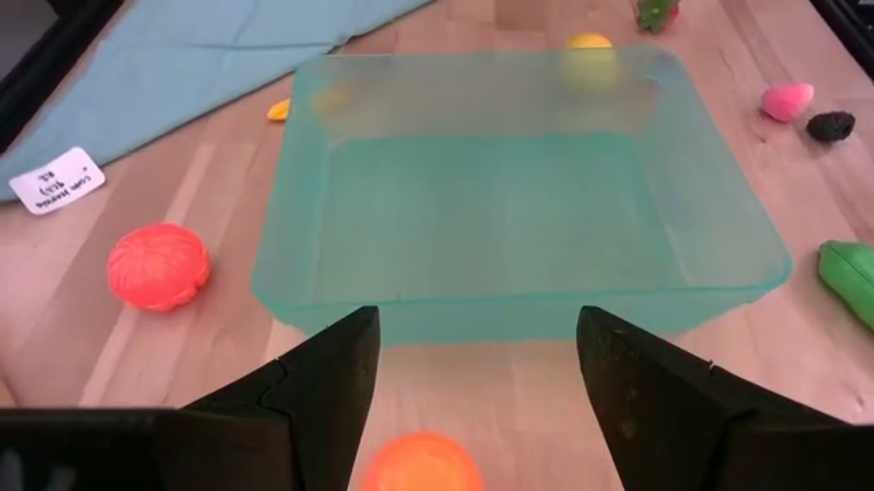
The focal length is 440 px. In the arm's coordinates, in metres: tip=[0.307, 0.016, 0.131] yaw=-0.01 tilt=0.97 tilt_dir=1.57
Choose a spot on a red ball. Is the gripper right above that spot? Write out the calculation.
Red ball: at (159, 266)
Where the gripper would land: (464, 448)
Error right in the picture ≈ -0.168 m
Error up in the picture ≈ 0.085 m
Picture right, in the arm's axes = (cos(yaw), sin(yaw)) = (cos(-0.01), sin(-0.01)) = (1.000, -0.010)
Picture up, in the arm's axes = (-sin(yaw), cos(yaw)) = (0.010, 1.000)
Move = error right × picture right + error up × picture up = -0.168 × (1.000, -0.010) + 0.085 × (0.010, 1.000) = (-0.167, 0.087) m
New position = tip + move = (0.307, 0.016) + (-0.167, 0.087) = (0.140, 0.103) m
Distance to move = √((-0.167)² + 0.087²) = 0.188 m
Lined up (within 0.02 m)? 0.188 ≥ 0.02, so no
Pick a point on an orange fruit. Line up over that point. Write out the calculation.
Orange fruit: at (421, 461)
Where the gripper would land: (464, 448)
Error right in the picture ≈ -0.020 m
Error up in the picture ≈ -0.013 m
Picture right, in the arm's axes = (cos(yaw), sin(yaw)) = (cos(-0.01), sin(-0.01)) = (1.000, -0.010)
Picture up, in the arm's axes = (-sin(yaw), cos(yaw)) = (0.010, 1.000)
Move = error right × picture right + error up × picture up = -0.020 × (1.000, -0.010) + (-0.013) × (0.010, 1.000) = (-0.020, -0.013) m
New position = tip + move = (0.307, 0.016) + (-0.020, -0.013) = (0.287, 0.003) m
Distance to move = √((-0.020)² + (-0.013)²) = 0.024 m
Lined up already (within 0.02 m)? 0.024 ≥ 0.02, so no
